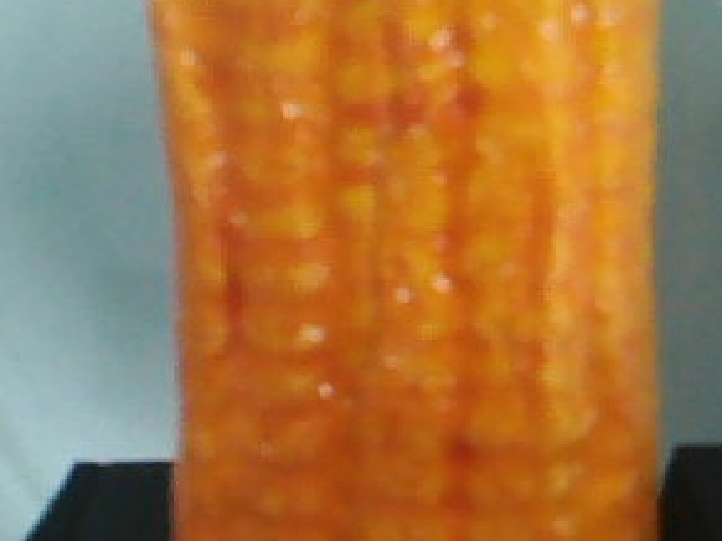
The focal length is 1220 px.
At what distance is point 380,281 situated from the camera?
0.299ft

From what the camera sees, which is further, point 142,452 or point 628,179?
point 142,452

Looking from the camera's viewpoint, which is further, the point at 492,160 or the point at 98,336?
the point at 98,336

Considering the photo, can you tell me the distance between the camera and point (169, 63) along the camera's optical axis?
0.095 metres

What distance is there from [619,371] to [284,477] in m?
0.027

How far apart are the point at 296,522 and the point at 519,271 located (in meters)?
0.026

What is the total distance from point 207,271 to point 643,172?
0.115 ft

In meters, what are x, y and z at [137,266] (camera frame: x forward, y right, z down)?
(0.171, -0.031, -0.001)

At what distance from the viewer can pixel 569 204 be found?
9.1cm

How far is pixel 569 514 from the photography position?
0.307 ft

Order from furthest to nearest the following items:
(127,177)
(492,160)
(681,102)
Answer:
(127,177) > (681,102) > (492,160)

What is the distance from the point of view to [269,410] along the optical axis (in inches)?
3.71

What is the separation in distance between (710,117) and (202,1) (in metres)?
0.075

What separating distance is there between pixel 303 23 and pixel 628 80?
0.025 m

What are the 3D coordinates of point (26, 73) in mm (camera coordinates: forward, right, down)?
(173, -47, -28)

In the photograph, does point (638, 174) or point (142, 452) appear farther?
point (142, 452)

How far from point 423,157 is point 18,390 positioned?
0.344 ft

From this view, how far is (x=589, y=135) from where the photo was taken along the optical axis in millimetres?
91

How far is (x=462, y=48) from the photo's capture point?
0.288 ft

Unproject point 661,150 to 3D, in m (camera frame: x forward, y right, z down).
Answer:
(0.147, 0.037, -0.015)

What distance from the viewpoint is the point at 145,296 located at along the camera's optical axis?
0.563 ft

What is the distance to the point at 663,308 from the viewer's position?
14.9cm

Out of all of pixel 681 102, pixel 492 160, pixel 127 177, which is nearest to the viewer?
pixel 492 160
